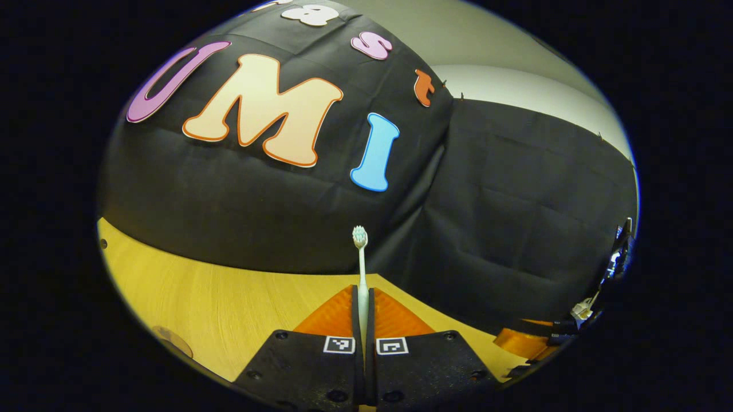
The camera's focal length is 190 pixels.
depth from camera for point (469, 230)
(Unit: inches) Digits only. 27.3
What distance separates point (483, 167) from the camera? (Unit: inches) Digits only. 26.4
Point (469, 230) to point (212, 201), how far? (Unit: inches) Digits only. 34.6
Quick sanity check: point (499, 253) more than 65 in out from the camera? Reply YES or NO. NO.
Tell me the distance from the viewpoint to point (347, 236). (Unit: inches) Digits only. 22.3
